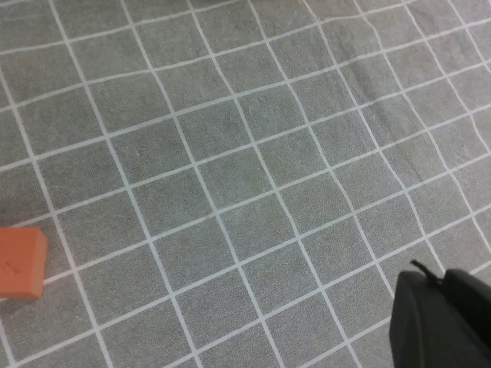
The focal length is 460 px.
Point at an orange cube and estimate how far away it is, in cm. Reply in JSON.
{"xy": [4, 262], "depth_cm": 25.1}
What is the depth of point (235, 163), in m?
0.335
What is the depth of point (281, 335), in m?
0.310
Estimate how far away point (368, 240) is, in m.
0.345
